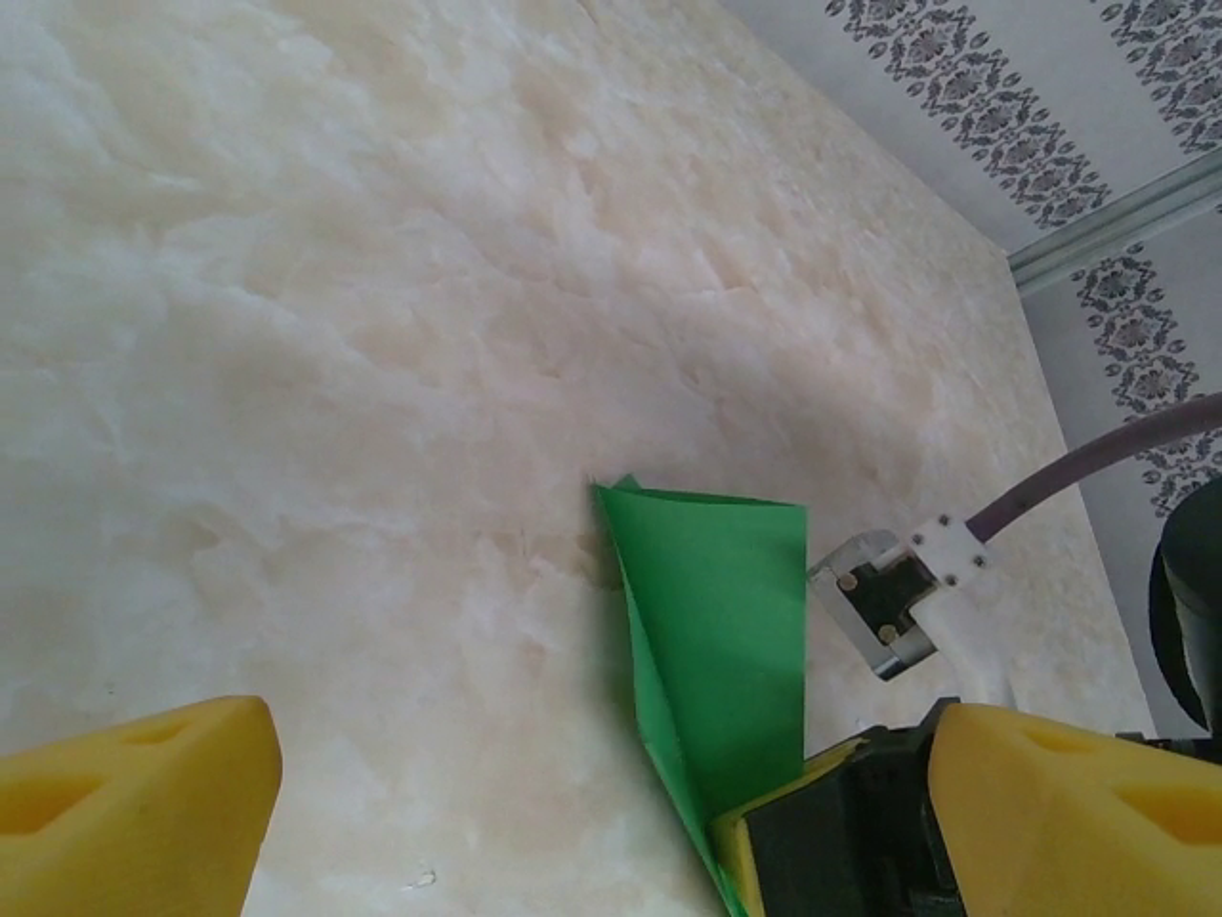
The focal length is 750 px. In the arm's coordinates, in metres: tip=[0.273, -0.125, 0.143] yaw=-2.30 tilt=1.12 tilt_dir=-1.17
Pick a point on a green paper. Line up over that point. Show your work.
Green paper: at (715, 564)
Going straight down, the gripper lands at: (245, 796)
Offset right in the picture ≈ 0.126 m
Offset up in the picture ≈ 0.079 m
Picture right, in the arm's axes = (cos(yaw), sin(yaw)) = (cos(-2.30), sin(-2.30)) = (-0.666, -0.746)
Picture up, in the arm's axes = (-sin(yaw), cos(yaw)) = (0.746, -0.666)
Move = offset right × picture right + offset up × picture up = 0.126 × (-0.666, -0.746) + 0.079 × (0.746, -0.666) = (-0.025, -0.147) m
New position = tip + move = (0.273, -0.125) + (-0.025, -0.147) = (0.248, -0.272) m
Length of the move = √((-0.025)² + (-0.147)²) = 0.149 m
Lined up already (within 0.02 m)? 0.149 ≥ 0.02, so no
